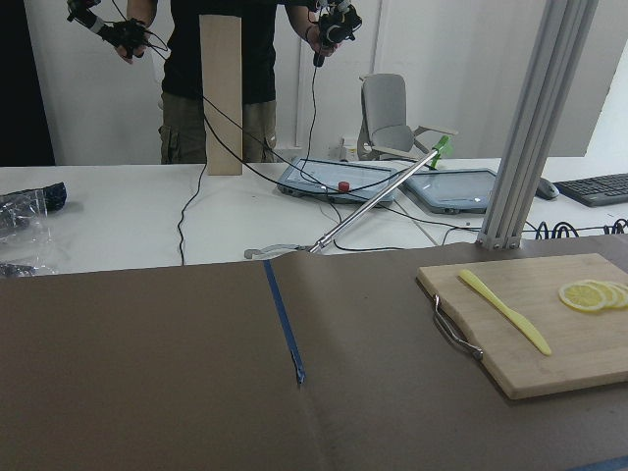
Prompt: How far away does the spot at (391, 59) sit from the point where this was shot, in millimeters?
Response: 2570 mm

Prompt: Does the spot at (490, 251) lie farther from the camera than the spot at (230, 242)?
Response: No

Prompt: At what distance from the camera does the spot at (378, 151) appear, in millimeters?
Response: 1975 mm

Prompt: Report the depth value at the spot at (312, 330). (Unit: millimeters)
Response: 561 mm

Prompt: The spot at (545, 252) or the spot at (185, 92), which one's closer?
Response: The spot at (545, 252)

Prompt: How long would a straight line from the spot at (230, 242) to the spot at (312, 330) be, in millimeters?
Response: 416 mm

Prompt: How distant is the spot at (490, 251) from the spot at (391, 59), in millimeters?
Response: 2099 mm

